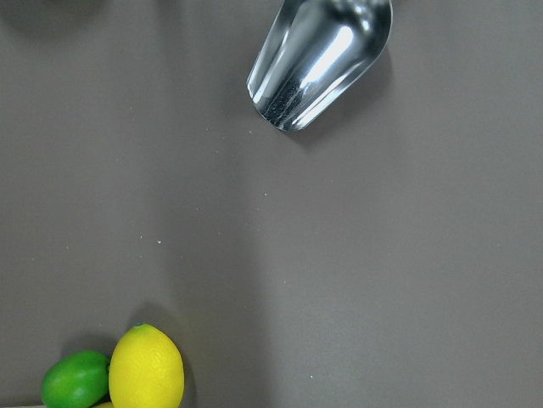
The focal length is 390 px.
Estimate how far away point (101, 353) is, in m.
0.393
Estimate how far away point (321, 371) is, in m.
0.384
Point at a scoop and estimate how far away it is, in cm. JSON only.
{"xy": [327, 51], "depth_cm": 35.7}
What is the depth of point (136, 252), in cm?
40.4
